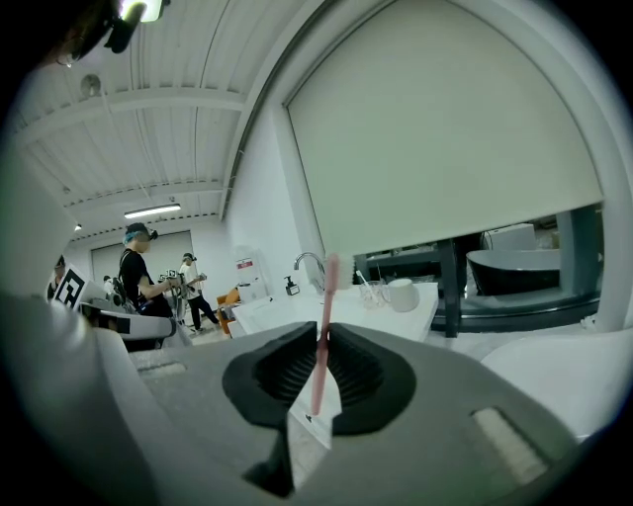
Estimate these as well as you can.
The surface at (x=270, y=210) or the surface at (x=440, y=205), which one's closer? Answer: The surface at (x=440, y=205)
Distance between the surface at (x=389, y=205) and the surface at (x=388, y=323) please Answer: Around 55.7 cm
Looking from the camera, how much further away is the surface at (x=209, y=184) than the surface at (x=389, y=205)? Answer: Around 178.7 cm
